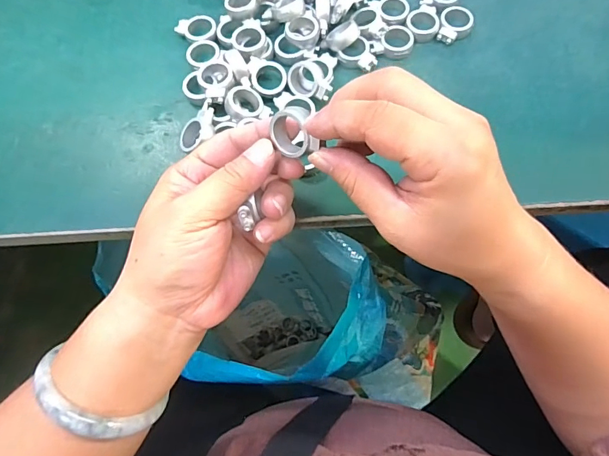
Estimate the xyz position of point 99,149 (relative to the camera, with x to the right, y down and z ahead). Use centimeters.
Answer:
(-14.5, -5.8, 30.4)

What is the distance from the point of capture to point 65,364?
0.229m

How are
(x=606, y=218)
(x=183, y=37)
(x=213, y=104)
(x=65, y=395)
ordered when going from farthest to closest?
(x=606, y=218)
(x=183, y=37)
(x=213, y=104)
(x=65, y=395)

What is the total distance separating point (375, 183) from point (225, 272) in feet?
0.311

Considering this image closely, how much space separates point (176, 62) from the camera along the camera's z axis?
0.325 metres

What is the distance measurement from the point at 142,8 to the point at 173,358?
0.942 ft

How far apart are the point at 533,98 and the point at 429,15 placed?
0.102m

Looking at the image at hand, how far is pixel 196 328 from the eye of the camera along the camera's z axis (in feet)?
0.753

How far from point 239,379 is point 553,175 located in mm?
294

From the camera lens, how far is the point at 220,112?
29.3 centimetres

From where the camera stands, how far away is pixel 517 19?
1.002 feet

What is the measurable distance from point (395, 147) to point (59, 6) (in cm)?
34.6

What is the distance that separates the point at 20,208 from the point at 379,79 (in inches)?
10.05

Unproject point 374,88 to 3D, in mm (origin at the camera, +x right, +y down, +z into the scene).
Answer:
(32, -64, 180)

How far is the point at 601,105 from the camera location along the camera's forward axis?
10.93 inches

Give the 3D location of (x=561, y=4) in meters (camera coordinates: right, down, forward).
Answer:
(0.209, -0.182, 0.306)

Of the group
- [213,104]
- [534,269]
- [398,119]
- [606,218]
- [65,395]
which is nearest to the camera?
[398,119]

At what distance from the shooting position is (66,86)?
32.2cm

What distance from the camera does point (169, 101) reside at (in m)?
0.316

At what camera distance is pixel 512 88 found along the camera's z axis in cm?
28.9

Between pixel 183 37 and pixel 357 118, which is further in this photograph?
pixel 183 37

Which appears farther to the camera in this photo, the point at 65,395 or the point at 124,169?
the point at 124,169

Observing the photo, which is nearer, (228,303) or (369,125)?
(369,125)
